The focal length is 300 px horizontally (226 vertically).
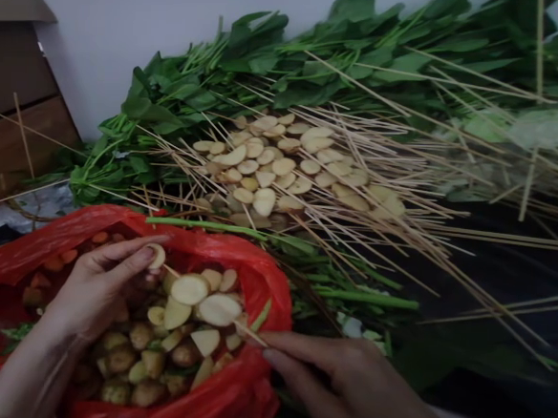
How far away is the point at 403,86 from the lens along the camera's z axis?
1.596 feet

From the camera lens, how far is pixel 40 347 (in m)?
0.208

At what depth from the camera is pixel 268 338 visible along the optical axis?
264 mm

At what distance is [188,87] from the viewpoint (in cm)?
41.6

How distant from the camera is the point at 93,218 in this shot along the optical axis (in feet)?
1.106

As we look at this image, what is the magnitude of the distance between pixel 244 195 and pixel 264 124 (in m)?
0.137

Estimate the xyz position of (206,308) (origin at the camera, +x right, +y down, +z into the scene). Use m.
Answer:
(-0.062, 0.112, 0.270)

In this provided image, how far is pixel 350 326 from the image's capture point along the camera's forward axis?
364mm

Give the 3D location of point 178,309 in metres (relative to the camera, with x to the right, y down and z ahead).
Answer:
(-0.100, 0.133, 0.309)

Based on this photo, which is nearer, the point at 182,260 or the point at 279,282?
the point at 279,282

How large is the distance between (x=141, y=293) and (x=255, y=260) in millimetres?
135

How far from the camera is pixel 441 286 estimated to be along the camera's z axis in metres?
0.431

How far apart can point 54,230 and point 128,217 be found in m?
0.095

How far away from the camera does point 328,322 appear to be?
0.352 m

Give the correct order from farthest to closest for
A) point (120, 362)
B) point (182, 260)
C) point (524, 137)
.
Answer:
point (524, 137) > point (182, 260) > point (120, 362)

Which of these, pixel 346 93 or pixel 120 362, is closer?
pixel 120 362

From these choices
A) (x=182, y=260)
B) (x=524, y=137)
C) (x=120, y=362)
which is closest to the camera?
(x=120, y=362)

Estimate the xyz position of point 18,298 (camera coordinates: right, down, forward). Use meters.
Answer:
(-0.292, 0.144, 0.297)

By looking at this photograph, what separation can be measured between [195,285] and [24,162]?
1.424 ft

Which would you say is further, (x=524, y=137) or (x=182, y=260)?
(x=524, y=137)

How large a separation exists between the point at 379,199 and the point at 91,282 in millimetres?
333

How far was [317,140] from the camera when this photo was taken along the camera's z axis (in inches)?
16.53

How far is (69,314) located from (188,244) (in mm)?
141
